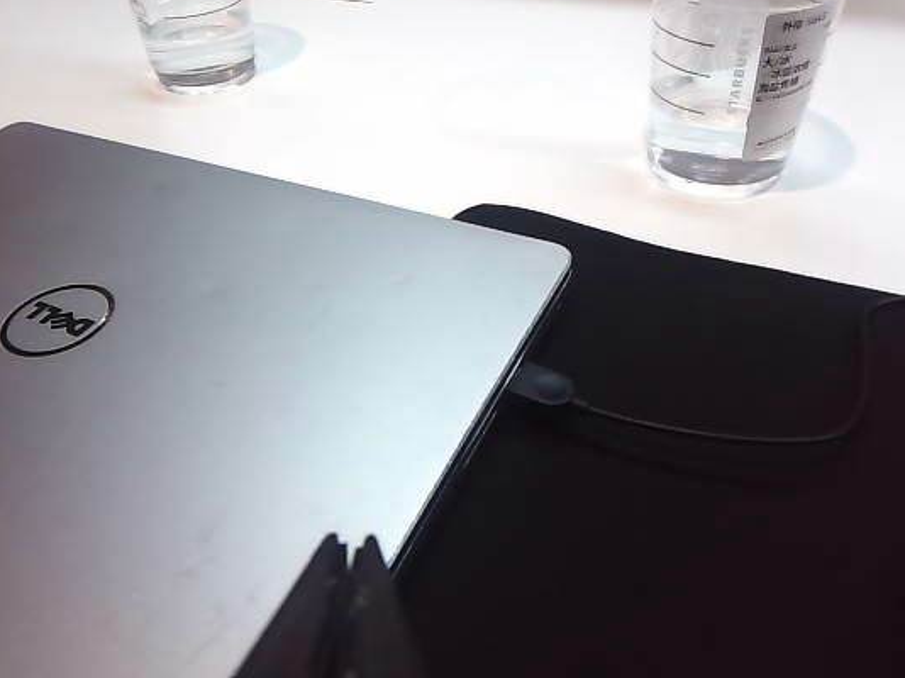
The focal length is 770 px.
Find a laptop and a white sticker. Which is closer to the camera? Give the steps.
Laptop: at (163, 368), depth ≈ 26.2 cm
White sticker: at (795, 34), depth ≈ 31.4 cm
Depths: 26.2 < 31.4
Closer to the camera: laptop
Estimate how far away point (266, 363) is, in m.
0.261
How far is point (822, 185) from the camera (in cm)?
37.3
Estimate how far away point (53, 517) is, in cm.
21.7
